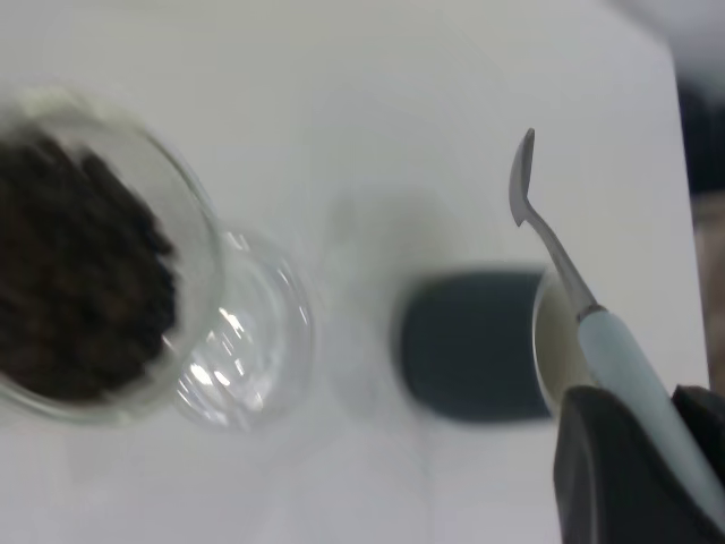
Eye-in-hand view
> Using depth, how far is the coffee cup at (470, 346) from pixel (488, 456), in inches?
5.7 in
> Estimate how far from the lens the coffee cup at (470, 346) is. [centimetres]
36.9 cm
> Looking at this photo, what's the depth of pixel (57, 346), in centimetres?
19.3 cm
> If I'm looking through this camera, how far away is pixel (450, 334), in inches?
14.9 in
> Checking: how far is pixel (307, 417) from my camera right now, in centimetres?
36.3 cm
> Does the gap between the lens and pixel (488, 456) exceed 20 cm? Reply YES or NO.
YES
